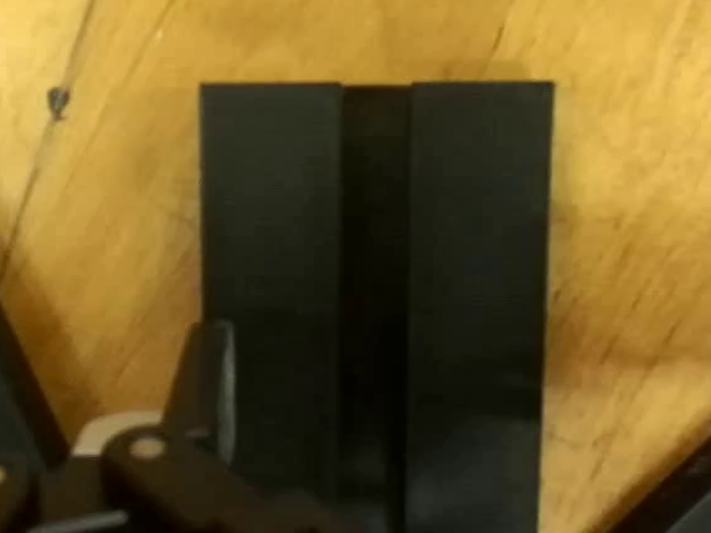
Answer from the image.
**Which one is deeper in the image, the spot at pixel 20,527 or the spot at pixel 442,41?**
The spot at pixel 442,41, I'd say.

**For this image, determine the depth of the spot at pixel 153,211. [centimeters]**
About 17.6 cm.

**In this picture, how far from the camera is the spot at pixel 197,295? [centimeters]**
It's 17.9 cm away.

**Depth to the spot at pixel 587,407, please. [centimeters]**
I'd estimate 18.8 cm.

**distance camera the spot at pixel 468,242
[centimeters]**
Around 16.6 cm.

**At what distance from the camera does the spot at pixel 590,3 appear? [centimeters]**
17.4 cm.

